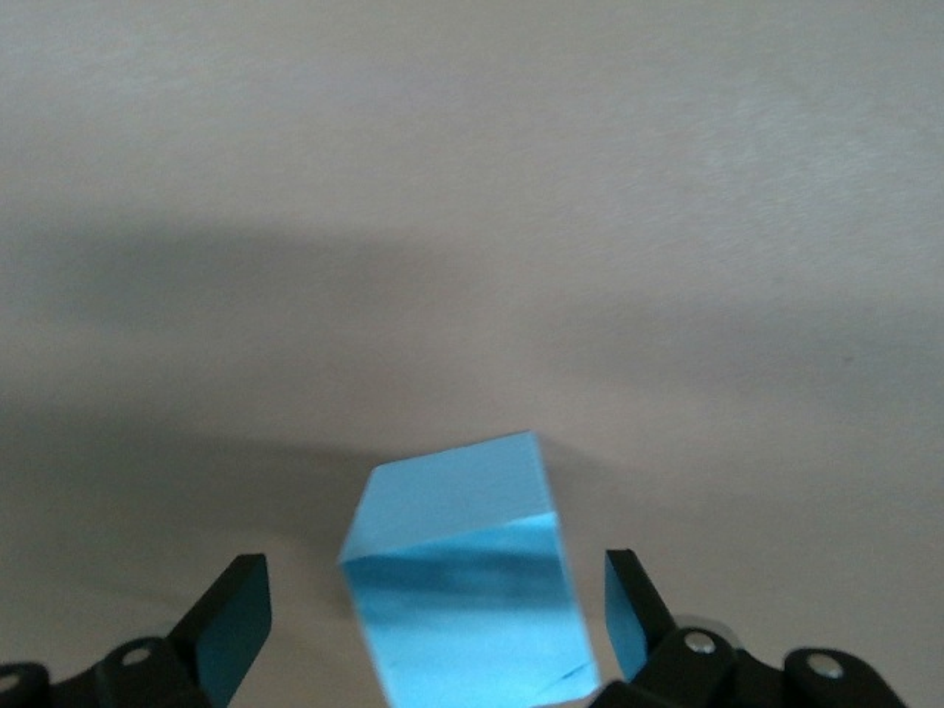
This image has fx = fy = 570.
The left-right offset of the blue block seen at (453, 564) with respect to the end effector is 0.2 inches right.
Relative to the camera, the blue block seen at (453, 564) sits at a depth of 6.0 inches.
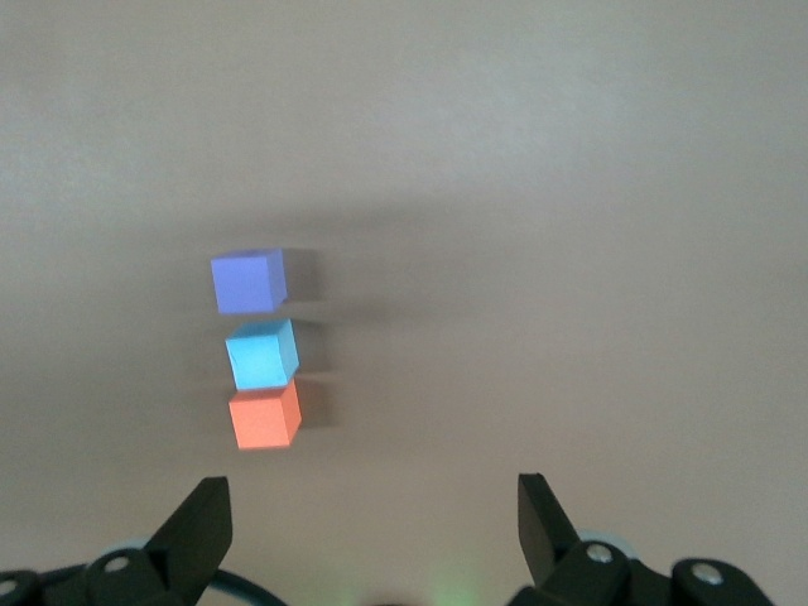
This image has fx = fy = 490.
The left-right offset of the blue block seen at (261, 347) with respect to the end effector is 5.7 inches left.
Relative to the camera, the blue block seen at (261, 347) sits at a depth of 21.1 inches.
